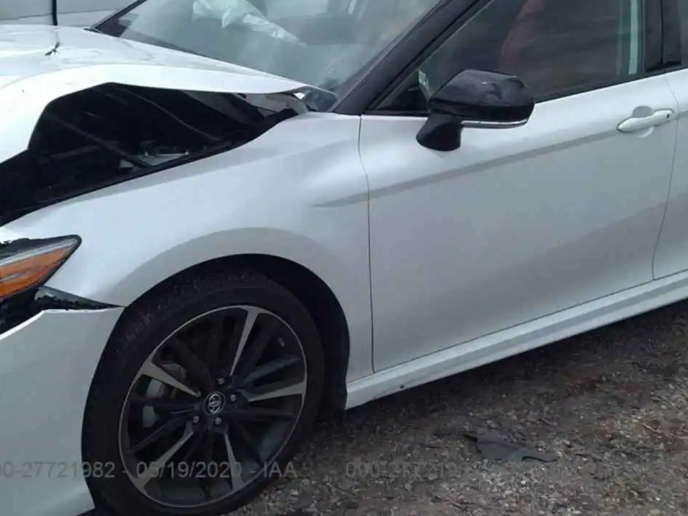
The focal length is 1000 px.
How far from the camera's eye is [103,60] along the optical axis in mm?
2817

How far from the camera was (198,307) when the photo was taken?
2.56 m

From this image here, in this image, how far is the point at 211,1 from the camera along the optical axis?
3.64 metres

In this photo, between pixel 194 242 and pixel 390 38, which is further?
pixel 390 38

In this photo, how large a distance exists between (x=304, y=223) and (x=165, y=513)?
87cm

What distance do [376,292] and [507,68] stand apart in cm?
86

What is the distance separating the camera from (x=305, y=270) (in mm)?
2780

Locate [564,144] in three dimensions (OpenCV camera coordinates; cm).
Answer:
(71, -37, 321)

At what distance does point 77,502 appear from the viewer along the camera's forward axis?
2.54m

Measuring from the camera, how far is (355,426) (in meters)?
3.37

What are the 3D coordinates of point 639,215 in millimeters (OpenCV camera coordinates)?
(1039, -152, 3512)

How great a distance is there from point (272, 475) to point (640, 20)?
2033mm

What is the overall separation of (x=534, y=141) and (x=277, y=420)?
46.4 inches

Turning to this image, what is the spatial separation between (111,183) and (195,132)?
34 cm

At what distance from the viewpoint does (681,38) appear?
3.62 meters

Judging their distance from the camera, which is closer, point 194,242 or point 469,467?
point 194,242

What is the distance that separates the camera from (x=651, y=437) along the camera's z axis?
3396mm

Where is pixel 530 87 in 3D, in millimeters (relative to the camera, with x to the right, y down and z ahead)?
(604, -555, 3213)

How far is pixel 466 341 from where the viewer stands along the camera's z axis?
10.6ft

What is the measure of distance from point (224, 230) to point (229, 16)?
48.8 inches
